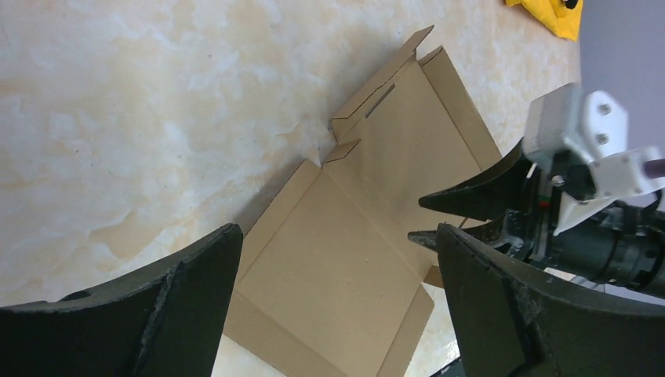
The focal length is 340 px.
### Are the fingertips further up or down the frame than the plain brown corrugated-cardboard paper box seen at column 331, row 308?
Up

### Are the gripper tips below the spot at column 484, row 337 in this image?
No

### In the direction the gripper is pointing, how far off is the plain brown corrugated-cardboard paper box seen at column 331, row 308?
Around 0.042 m

